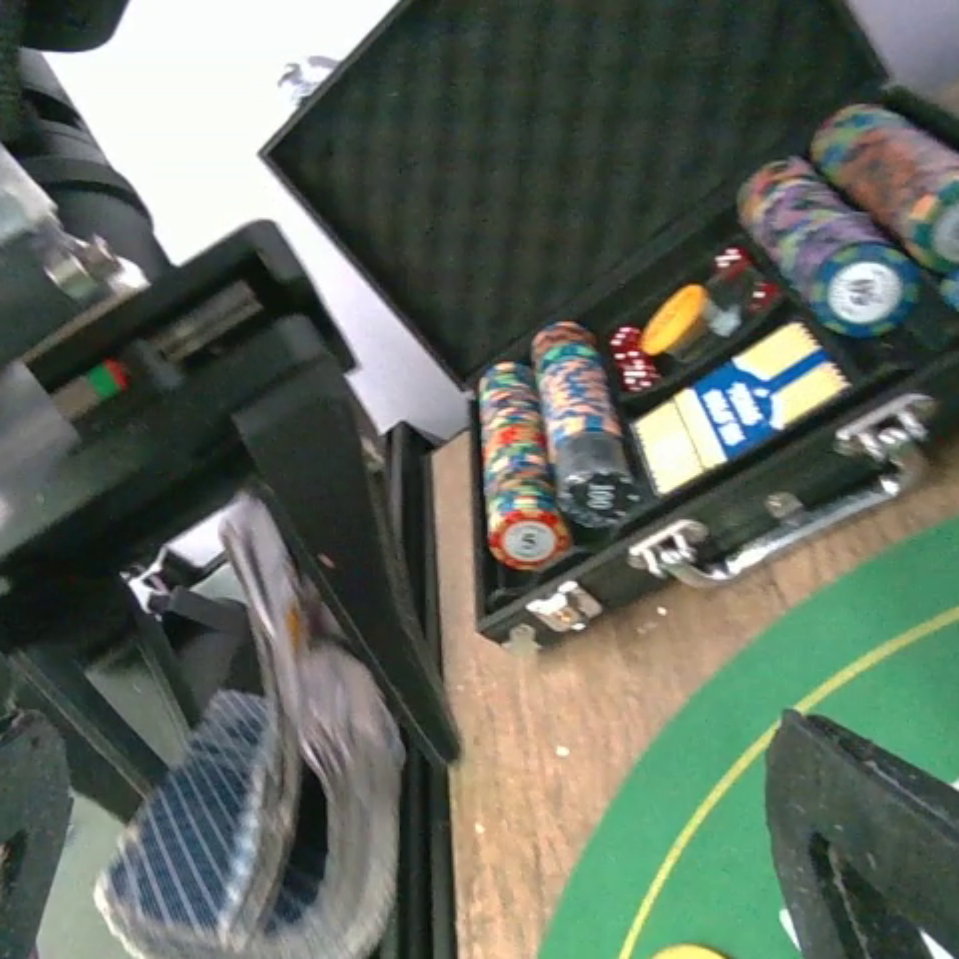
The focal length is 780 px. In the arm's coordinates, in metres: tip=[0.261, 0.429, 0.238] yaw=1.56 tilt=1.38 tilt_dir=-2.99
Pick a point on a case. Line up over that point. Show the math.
Case: at (522, 164)
Where the gripper would land: below the picture
Offset right in the picture ≈ 0.004 m
Offset up in the picture ≈ 0.435 m
Picture right, in the arm's axes = (cos(yaw), sin(yaw)) = (cos(1.56), sin(1.56)) = (0.011, 1.000)
Picture up, in the arm's axes = (-sin(yaw), cos(yaw)) = (-1.000, 0.011)
Move = offset right * picture right + offset up * picture up = 0.004 * (0.011, 1.000) + 0.435 * (-1.000, 0.011) = (-0.435, 0.009) m
Goal = tip + move = (0.261, 0.429) + (-0.435, 0.009) = (-0.174, 0.438) m
Distance to move = sqrt((-0.435)^2 + 0.009^2) = 0.435 m
Lined up before moving (within 0.02 m)? 0.435 >= 0.02, so no
